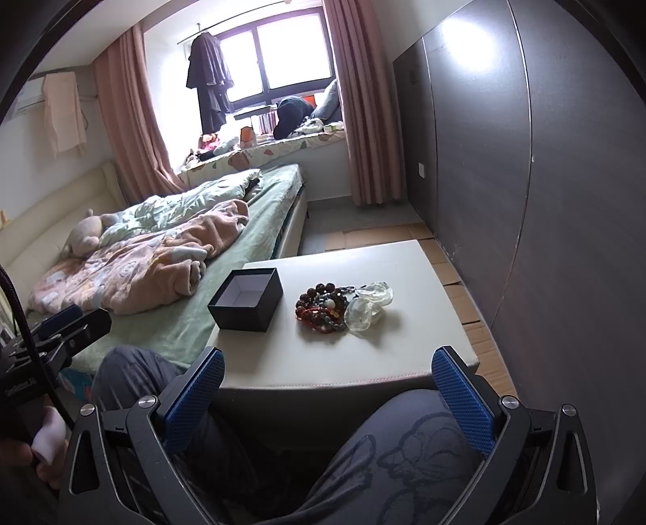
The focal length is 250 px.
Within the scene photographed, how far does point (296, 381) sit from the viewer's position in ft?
1.057

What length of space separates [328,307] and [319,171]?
1.700m

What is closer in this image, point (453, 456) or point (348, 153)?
point (453, 456)

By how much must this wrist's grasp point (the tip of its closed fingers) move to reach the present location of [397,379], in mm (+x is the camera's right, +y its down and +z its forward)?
(91, 93, 165)

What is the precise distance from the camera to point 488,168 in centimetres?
65.8

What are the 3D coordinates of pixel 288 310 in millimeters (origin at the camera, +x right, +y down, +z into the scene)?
(-70, 59, 455)

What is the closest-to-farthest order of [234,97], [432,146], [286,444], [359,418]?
1. [359,418]
2. [286,444]
3. [432,146]
4. [234,97]

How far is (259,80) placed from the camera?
6.781 ft

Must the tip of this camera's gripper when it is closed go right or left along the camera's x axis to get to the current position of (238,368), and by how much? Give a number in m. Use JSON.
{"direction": "left", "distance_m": 0.138}

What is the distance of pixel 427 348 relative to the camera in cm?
32.4

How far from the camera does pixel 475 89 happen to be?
0.549 meters

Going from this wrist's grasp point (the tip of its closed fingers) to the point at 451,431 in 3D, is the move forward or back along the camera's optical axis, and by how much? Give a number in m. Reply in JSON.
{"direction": "forward", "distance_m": 0.053}

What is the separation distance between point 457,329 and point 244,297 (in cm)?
40.3

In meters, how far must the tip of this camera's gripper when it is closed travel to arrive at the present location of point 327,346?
0.249

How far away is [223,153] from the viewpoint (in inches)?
83.12

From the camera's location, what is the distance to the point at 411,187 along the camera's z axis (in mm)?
1741

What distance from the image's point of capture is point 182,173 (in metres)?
1.832

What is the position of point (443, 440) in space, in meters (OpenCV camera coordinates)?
(0.109, 0.151, 0.177)

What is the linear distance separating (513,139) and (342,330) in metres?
0.700

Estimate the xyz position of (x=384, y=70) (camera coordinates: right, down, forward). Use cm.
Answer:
(40.4, -144.7, 125.3)

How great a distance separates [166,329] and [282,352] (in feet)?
0.976

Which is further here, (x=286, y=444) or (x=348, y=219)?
(x=348, y=219)

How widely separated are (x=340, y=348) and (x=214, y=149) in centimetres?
261.5

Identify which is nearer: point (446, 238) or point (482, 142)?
point (482, 142)

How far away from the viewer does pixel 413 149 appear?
145.9 centimetres

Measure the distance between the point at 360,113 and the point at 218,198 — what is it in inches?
45.04

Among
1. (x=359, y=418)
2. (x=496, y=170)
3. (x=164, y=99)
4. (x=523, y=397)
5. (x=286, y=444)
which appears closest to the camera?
(x=359, y=418)
